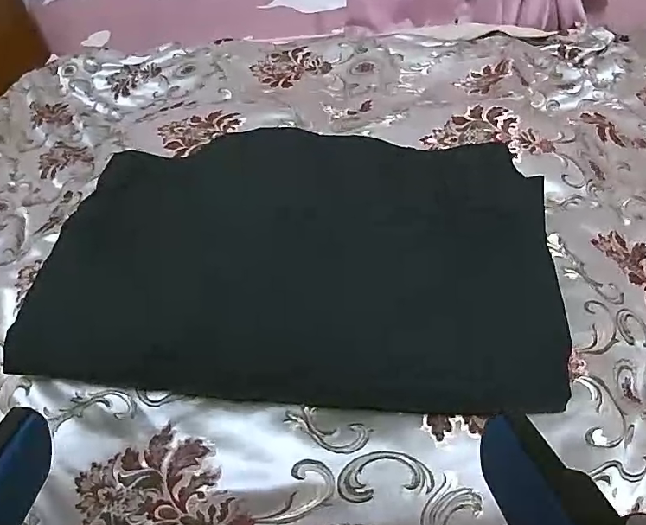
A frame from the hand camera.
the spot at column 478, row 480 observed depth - 378 millimeters
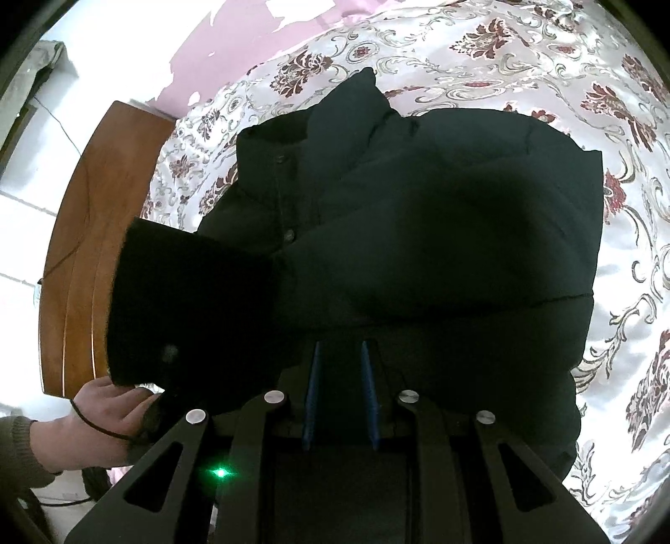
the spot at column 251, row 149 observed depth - 291 millimeters
